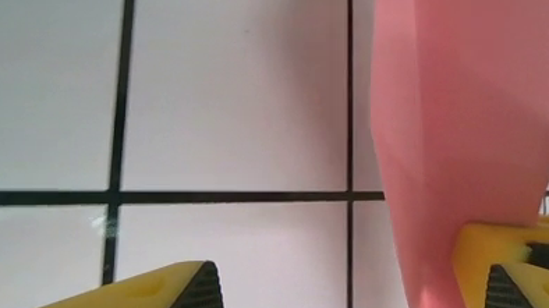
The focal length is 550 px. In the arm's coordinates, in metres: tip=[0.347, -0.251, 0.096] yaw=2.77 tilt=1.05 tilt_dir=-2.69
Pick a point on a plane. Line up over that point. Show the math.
Plane: pixel (488, 70)
Spot straight below the gripper: (105, 258)
Error right in the picture ≈ 0.072 m
Error up in the picture ≈ 0.054 m
Picture right, in the arm's axes = (cos(yaw), sin(yaw)) = (cos(2.77), sin(2.77)) = (-0.932, 0.363)
Picture up, in the arm's axes = (-sin(yaw), cos(yaw)) = (-0.363, -0.932)
Move = error right × picture right + error up × picture up = 0.072 × (-0.932, 0.363) + 0.054 × (-0.363, -0.932) = (-0.087, -0.024) m
Goal = tip + move = (0.347, -0.251) + (-0.087, -0.024) = (0.260, -0.275) m
Distance to move = √((-0.087)² + (-0.024)²) = 0.090 m
Lined up before the move (within 0.02 m)? 0.090 ≥ 0.02, so no
